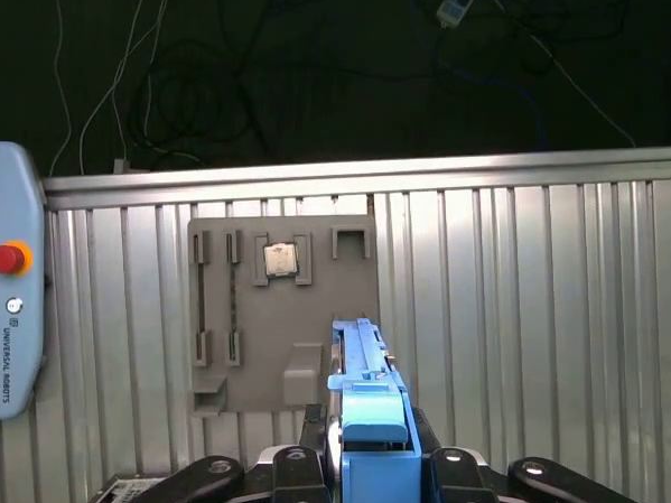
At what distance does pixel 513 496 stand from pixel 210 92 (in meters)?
1.410

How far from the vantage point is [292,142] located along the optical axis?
1.335 m

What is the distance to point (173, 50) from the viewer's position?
1.339m

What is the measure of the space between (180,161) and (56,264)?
895 mm

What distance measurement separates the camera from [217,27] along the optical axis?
1.333 m

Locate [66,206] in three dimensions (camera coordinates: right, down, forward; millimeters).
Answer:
(-305, -51, 501)

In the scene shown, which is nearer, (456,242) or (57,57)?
(456,242)

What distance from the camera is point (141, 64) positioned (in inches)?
52.87

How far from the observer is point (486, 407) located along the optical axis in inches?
19.83

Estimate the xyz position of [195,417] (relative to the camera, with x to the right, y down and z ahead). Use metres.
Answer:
(-0.160, 0.190, 0.505)

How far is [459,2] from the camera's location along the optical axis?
132.4cm

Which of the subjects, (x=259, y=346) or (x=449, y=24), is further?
(x=449, y=24)

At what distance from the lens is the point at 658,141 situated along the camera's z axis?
53.13 inches

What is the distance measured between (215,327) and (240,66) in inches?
42.11

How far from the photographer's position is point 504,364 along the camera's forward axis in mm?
503

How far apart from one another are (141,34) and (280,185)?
115.3cm

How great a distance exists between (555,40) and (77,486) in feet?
5.137

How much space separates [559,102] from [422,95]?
16.58 inches

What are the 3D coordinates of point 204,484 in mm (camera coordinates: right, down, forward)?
(-29, 52, 98)

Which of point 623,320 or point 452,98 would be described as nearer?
point 623,320

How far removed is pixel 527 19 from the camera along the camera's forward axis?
4.359 ft
